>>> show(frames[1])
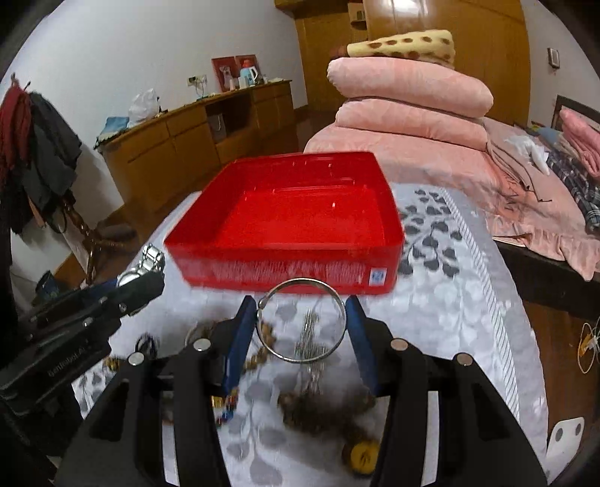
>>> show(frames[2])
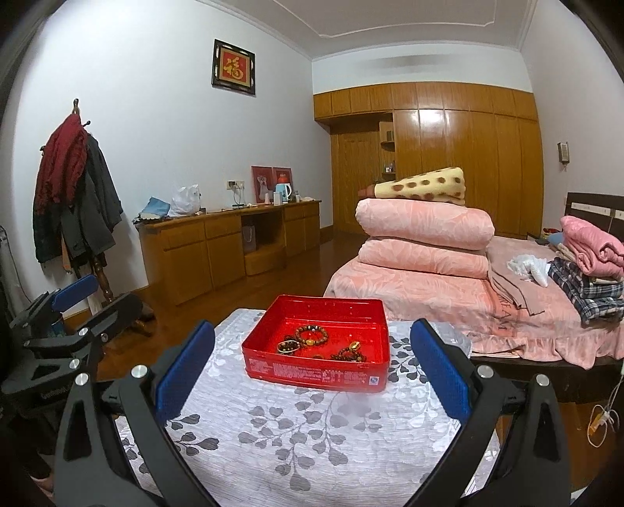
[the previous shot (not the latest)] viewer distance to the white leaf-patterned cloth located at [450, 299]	19.8 centimeters
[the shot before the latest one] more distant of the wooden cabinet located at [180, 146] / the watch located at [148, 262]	the wooden cabinet
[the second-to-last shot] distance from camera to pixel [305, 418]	14.2 centimeters
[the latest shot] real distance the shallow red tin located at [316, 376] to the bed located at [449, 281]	78.0 centimeters
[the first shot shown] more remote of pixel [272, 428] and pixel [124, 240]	pixel [124, 240]
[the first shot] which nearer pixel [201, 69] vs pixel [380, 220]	pixel [380, 220]
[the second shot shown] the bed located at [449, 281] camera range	88.3 centimeters
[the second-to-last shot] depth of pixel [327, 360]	17.9 centimeters
